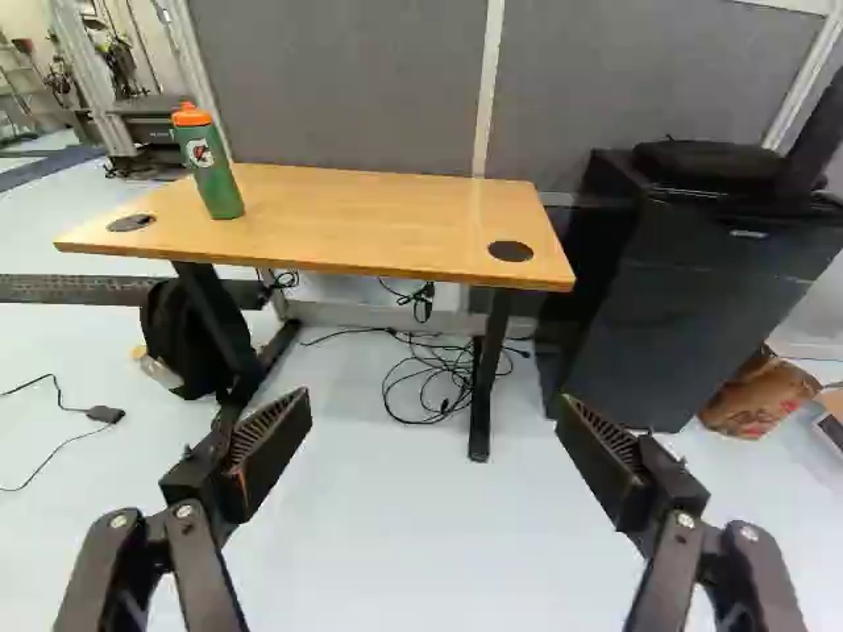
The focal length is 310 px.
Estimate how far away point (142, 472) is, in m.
0.969
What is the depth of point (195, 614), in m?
0.075
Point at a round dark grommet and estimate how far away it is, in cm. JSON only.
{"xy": [129, 221], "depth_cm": 69.2}
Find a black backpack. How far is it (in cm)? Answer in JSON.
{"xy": [189, 336], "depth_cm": 103.9}
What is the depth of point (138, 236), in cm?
64.6
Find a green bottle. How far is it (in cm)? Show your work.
Pixel: (212, 173)
Opposite edges: (189, 169), (225, 153)
Size in the image = √((225 - 189)² + (169 - 153)²) = 39 px
Actual size ≈ 8.2 cm
Depth = focal length · actual size / size in the image = 310 · 8.2 / 39 = 65.2 cm
